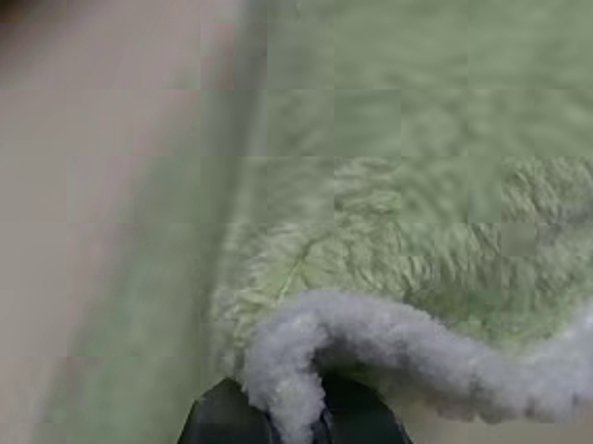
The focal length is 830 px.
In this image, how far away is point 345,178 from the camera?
0.349 ft

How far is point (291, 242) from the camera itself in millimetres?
96

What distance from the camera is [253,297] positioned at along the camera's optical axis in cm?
8.9

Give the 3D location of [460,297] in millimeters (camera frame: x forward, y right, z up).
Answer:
(98, 19, -9)

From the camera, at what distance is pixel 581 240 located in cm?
10.7

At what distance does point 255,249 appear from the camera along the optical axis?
3.72 inches

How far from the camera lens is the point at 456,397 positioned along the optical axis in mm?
89

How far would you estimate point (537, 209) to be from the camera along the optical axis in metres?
0.11

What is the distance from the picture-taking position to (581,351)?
0.323ft

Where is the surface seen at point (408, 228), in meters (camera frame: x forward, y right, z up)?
(0.101, 0.013, -0.001)

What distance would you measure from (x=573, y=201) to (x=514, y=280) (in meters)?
0.01

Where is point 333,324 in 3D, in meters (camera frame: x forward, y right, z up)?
(0.084, 0.004, -0.010)

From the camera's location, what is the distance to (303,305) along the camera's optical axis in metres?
0.08
